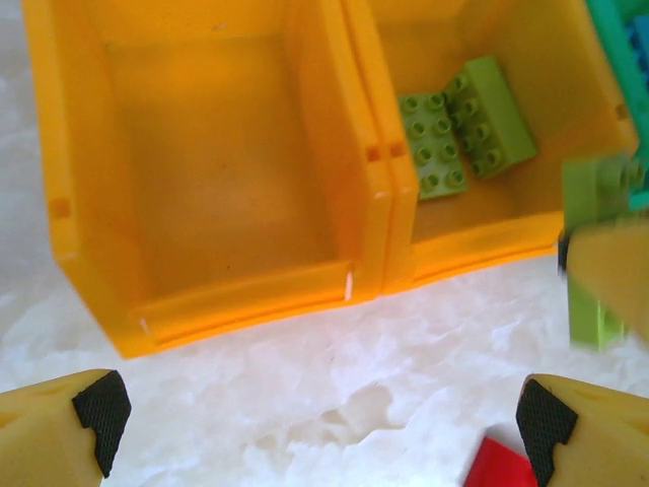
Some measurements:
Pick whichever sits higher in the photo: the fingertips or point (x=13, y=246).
point (x=13, y=246)

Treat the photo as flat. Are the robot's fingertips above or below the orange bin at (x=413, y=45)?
below

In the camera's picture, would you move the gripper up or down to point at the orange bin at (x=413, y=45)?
up

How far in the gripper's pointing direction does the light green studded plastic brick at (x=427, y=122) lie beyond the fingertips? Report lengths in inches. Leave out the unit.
6.9

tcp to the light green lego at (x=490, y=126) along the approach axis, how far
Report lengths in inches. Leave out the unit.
6.4

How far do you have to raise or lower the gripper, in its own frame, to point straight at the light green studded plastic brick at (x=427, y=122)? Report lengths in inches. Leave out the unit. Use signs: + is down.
-1.4

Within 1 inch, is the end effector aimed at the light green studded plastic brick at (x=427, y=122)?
nope

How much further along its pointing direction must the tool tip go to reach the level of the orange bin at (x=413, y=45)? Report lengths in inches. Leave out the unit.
8.6

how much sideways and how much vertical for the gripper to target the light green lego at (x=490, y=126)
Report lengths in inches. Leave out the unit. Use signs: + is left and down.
[-3.7, -1.4]

